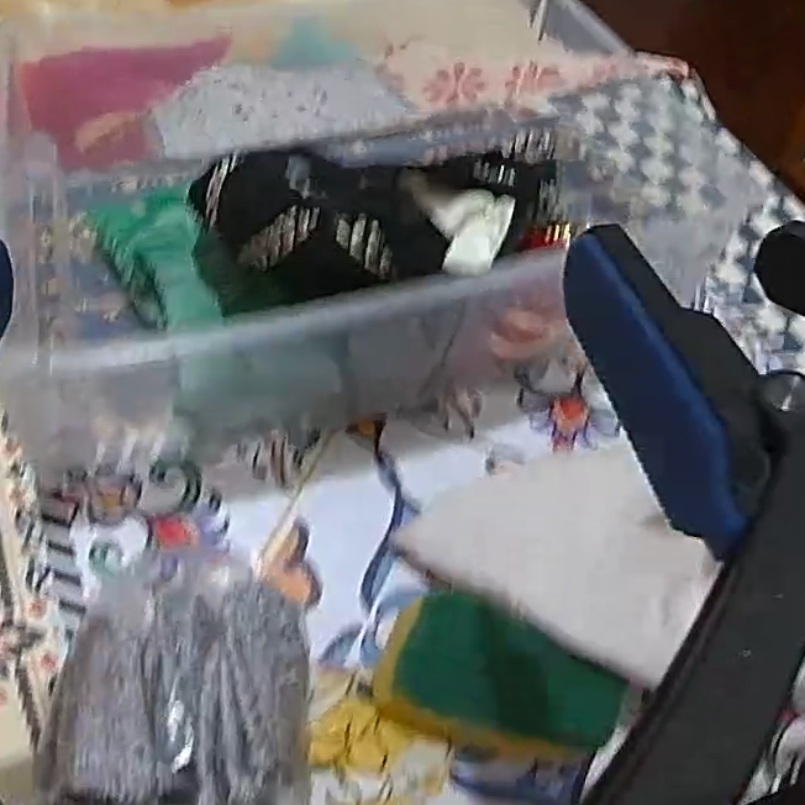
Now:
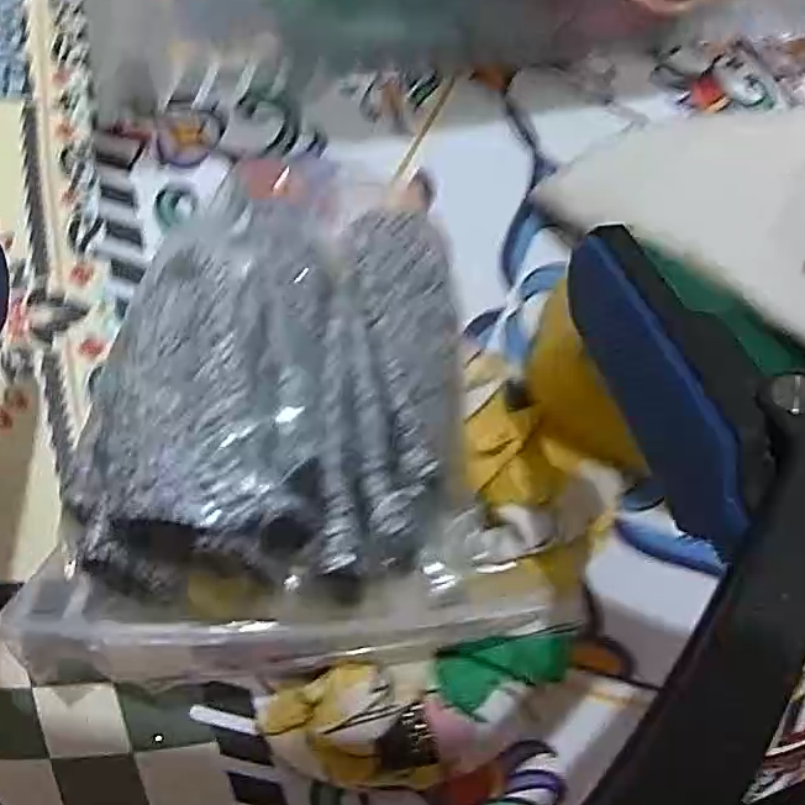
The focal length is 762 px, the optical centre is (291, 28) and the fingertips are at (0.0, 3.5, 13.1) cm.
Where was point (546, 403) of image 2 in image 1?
[384, 700]
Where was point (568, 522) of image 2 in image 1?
[399, 782]
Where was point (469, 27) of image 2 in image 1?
[349, 384]
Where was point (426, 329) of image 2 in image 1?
[274, 670]
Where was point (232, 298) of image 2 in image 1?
[136, 652]
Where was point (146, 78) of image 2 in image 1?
[78, 448]
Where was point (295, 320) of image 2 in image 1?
[180, 667]
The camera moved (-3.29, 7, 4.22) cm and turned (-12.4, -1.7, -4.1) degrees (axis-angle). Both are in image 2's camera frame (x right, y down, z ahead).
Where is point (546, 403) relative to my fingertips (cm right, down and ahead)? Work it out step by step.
In image 1: (384, 700)
Lens distortion: too large to triangulate
Estimated depth ≈ 12.9 cm
Right of the camera ≈ 4.9 cm
Down from the camera ≈ 7.3 cm
From the fingertips = (right, down, depth) − fingertips = (4.9, 7.3, 12.9) − (0.0, 3.5, 13.1) = (4.9, 3.8, -0.2) cm
Would closing now pinch that exact spot? no
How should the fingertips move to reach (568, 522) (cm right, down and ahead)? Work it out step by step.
In image 1: (399, 782)
Lens distortion: too large to triangulate
Estimated depth ≈ 11.1 cm
Right of the camera ≈ 5.1 cm
Down from the camera ≈ 9.1 cm
From the fingertips = (right, down, depth) − fingertips = (5.1, 9.1, 11.1) − (0.0, 3.5, 13.1) = (5.1, 5.6, -2.0) cm
Would closing now pinch that exact spot? no
